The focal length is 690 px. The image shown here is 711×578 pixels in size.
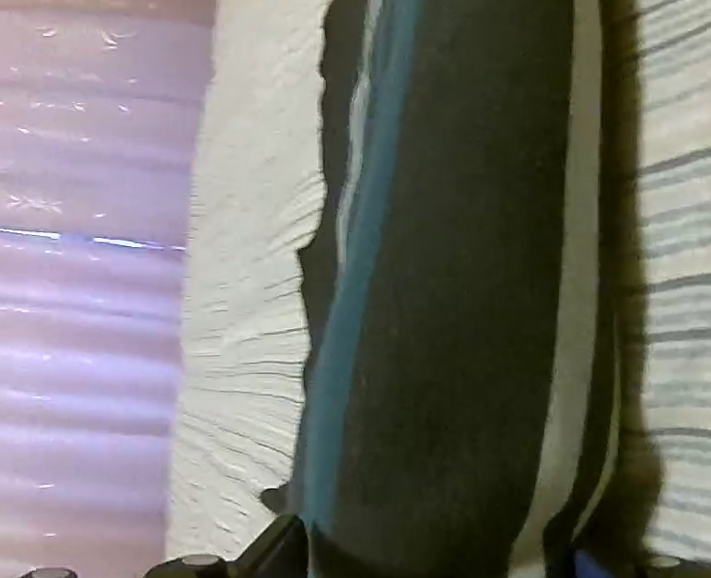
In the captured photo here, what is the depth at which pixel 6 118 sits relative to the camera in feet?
6.045

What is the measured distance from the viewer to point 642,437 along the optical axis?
0.395ft

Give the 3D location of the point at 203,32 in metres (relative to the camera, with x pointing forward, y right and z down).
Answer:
(2.067, -0.490, -0.818)

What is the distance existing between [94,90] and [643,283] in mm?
2094

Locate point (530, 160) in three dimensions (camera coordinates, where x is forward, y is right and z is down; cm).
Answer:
(12.9, 3.3, -2.5)

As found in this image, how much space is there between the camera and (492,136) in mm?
132

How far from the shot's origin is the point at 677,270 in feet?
0.397

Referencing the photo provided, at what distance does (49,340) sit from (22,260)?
24.1 cm

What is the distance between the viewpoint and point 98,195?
1.906m

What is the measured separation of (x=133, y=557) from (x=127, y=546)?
0.035 meters

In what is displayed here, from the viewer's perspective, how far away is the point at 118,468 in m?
1.817

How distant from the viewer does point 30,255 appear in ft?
5.967

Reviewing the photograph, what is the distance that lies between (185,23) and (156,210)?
2.056 feet

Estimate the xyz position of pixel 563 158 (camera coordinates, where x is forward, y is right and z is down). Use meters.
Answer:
(0.128, 0.039, -0.026)

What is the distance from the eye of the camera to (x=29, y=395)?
1.763 meters

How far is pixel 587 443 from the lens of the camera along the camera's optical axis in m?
0.115

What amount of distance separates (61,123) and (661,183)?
2.061 metres

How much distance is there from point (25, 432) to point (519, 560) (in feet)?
6.293
